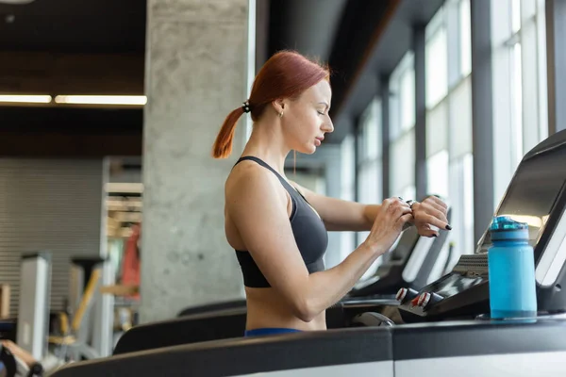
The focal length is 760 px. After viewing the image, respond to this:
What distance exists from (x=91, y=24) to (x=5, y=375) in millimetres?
5240

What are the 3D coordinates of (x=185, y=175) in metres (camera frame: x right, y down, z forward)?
(-0.47, -0.06, 3.65)

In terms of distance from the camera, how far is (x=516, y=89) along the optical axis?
4535 millimetres

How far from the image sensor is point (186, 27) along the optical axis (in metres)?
3.73

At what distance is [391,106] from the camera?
8.64 meters

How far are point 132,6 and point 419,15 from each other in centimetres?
259

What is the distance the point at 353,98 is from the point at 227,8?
6.09m

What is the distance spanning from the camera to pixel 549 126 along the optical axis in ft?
11.0

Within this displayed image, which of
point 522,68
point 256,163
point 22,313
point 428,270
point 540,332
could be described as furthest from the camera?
point 22,313

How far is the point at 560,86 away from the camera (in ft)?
11.0

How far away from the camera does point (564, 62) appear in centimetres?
336

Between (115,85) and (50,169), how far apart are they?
3.10 metres

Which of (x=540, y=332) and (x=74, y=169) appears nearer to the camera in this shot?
(x=540, y=332)

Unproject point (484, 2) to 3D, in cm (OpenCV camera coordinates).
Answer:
(124, -115, 469)

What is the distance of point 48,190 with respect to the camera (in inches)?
435

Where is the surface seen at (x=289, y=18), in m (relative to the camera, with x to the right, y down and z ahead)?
(0.06, -1.68, 7.48)

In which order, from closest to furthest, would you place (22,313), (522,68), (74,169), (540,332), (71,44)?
(540,332) < (522,68) < (22,313) < (71,44) < (74,169)

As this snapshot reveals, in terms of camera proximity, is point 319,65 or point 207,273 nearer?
point 319,65

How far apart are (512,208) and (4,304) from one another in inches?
301

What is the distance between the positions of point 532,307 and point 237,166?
0.63 m

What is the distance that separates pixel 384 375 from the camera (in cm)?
122

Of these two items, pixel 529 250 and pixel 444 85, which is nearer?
pixel 529 250

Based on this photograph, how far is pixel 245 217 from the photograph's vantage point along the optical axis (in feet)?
4.78
